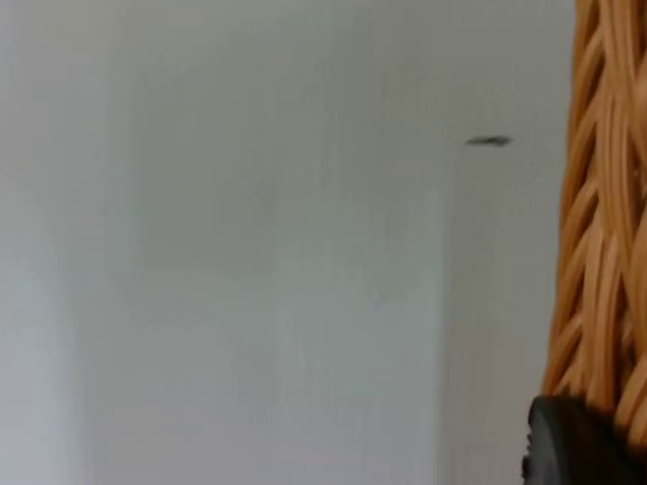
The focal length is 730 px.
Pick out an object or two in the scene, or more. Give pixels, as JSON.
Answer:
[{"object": "woven wall", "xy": [632, 187]}]

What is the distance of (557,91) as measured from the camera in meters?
0.220

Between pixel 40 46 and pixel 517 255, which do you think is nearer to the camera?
pixel 40 46

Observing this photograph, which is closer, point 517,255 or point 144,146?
point 144,146

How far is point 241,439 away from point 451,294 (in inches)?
2.95

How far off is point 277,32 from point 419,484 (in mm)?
147

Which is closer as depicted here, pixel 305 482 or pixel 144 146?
pixel 144 146

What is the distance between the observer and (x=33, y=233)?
0.164 m

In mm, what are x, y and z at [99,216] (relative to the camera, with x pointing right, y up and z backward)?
(-52, 6, -169)

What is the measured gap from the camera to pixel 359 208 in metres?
0.199

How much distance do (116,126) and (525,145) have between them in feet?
0.393

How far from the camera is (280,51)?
0.179m

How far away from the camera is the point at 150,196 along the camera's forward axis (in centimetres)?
17.3

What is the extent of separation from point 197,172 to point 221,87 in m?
0.021

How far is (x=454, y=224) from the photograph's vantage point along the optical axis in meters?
0.214

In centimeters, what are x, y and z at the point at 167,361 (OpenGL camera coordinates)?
(-3.9, -3.0, -18.4)

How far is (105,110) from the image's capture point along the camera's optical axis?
165 millimetres

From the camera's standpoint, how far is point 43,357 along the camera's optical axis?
0.171 metres
